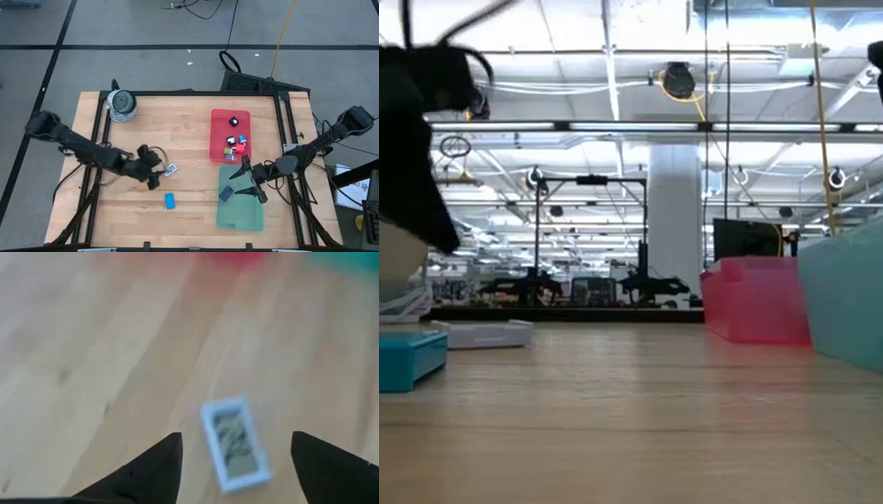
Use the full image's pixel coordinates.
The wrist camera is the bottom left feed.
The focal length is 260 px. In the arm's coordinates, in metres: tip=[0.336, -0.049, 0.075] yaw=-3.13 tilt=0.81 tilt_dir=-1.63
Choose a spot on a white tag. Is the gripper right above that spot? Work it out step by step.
White tag: at (234, 443)
Spot straight below the gripper: (219, 471)
Gap right in the picture ≈ 0.011 m
Gap up in the picture ≈ 0.020 m
Picture right, in the arm's axes = (cos(yaw), sin(yaw)) = (cos(-3.13), sin(-3.13)) = (-1.000, -0.012)
Picture up, in the arm's axes = (-sin(yaw), cos(yaw)) = (0.012, -1.000)
Move = gap right * picture right + gap up * picture up = 0.011 * (-1.000, -0.012) + 0.020 * (0.012, -1.000) = (-0.011, -0.020) m
New position = tip + move = (0.336, -0.049) + (-0.011, -0.020) = (0.325, -0.069) m
Length of the move = sqrt((-0.011)^2 + (-0.020)^2) = 0.023 m
Lined up (within 0.02 m)? 0.023 >= 0.02, so no
